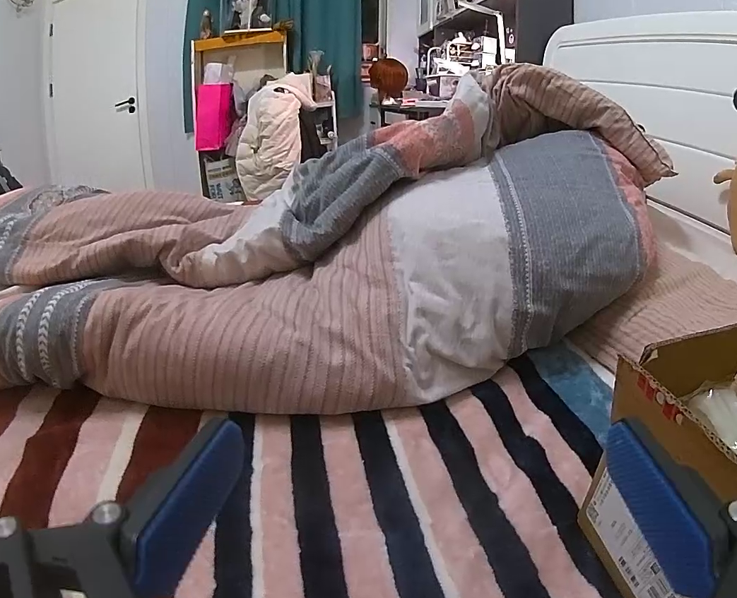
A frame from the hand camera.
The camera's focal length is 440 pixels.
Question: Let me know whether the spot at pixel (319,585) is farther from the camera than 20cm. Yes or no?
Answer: yes

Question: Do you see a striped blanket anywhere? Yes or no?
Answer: yes

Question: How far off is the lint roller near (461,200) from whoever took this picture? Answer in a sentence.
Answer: I can't see the lint roller here.

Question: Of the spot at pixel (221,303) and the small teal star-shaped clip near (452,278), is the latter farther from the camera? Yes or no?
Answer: I can't spot any small teal star-shaped clip.

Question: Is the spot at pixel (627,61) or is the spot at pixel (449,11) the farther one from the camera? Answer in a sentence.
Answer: I'd go with the spot at pixel (449,11).

